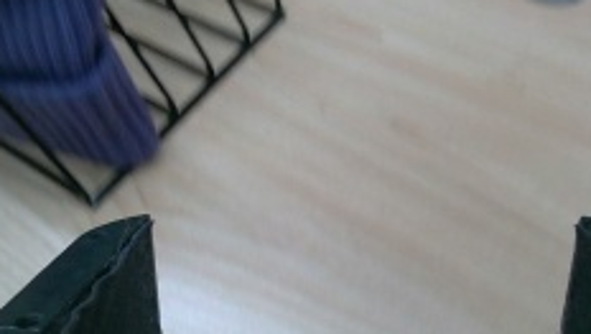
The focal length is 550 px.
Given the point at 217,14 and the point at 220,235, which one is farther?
the point at 217,14

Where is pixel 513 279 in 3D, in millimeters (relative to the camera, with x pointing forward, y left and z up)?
(231, -94, -48)

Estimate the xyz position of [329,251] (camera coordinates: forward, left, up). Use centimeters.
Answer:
(24.4, -1.5, -3.8)

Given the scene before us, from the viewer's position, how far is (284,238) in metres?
0.25

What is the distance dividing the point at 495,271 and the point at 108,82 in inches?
7.10

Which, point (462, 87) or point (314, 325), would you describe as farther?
point (462, 87)

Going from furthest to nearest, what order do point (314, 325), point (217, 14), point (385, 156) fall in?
point (217, 14) > point (385, 156) > point (314, 325)

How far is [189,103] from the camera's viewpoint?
0.29 meters

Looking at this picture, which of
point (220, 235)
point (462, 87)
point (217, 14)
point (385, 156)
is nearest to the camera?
point (220, 235)

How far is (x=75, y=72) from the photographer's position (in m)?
0.22

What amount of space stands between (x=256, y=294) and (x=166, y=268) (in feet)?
0.14

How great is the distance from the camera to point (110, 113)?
23.8cm

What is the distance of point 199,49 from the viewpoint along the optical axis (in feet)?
0.99

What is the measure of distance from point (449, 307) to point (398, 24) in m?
0.17

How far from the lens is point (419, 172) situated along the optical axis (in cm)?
26.6

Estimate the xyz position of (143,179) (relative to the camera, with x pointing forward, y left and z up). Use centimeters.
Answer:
(27.1, 7.3, -0.7)

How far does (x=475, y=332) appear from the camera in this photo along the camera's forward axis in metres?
0.22

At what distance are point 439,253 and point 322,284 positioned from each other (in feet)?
0.18

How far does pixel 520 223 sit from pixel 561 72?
0.10 m

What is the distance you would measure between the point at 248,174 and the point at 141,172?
0.05m

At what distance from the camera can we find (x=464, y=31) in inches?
12.67

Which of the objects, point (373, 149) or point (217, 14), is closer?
point (373, 149)

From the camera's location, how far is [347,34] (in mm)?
324
